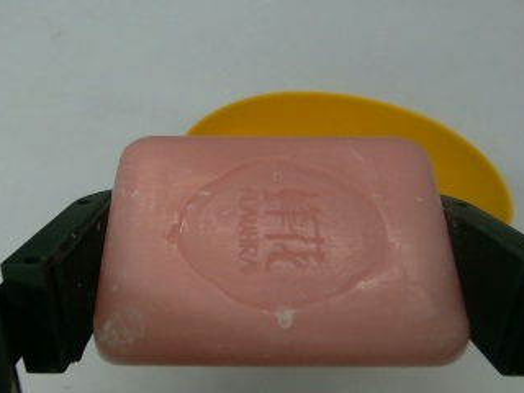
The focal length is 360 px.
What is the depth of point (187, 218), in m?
0.078
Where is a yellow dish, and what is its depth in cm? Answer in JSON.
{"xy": [293, 113], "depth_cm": 16.0}
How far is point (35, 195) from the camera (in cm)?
22.1
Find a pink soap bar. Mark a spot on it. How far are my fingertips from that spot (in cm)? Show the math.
Where the fingertips would meet: pixel (264, 223), depth: about 11.2 cm
Pink soap bar: pixel (279, 262), depth: about 7.3 cm
Ahead = object depth - fingertip depth = 7.3 - 11.2 = -3.9 cm
Right of the fingertips: about 0.0 cm
Down from the fingertips: about 0.5 cm
Total distance = sqrt(ahead^2 + right^2 + down^2) = sqrt((-3.9)^2 + 0.0^2 + 0.5^2) = 3.9 cm
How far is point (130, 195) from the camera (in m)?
0.081
